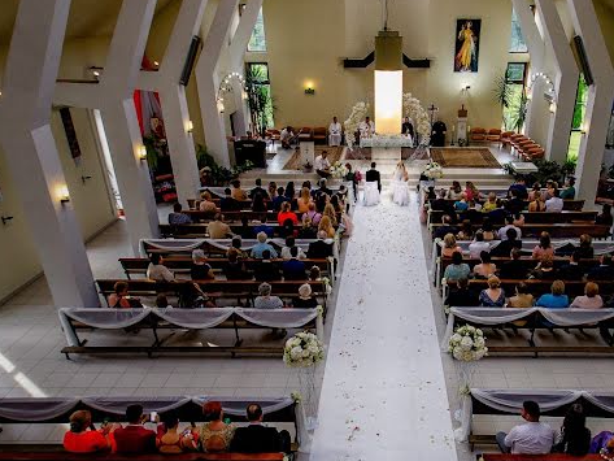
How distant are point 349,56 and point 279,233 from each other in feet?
43.6

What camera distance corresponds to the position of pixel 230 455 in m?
5.88

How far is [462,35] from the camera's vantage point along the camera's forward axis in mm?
22092

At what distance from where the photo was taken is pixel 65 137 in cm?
1487

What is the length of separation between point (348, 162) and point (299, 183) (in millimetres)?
2638

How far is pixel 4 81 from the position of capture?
853 centimetres

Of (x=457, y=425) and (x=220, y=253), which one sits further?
(x=220, y=253)

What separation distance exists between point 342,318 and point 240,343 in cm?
176

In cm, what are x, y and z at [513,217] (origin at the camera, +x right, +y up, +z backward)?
(491, 31, -1253)

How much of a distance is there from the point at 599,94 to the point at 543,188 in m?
2.69

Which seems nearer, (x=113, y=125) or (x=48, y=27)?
(x=48, y=27)

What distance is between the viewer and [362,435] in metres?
6.72

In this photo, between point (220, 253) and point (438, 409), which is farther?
point (220, 253)

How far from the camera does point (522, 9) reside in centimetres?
1866

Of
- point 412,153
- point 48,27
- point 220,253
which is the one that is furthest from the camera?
point 412,153

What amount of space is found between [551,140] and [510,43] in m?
7.76

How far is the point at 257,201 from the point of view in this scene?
14136 millimetres

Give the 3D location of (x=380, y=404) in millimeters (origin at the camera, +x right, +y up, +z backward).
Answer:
(1024, -2380, -7265)

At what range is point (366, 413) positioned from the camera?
23.3 ft

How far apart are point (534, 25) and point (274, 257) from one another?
540 inches

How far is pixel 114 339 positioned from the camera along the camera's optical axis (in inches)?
384

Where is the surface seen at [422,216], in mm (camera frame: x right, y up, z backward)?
(3013, 350, -13932)

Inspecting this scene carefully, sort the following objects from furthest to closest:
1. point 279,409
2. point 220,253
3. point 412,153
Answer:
1. point 412,153
2. point 220,253
3. point 279,409
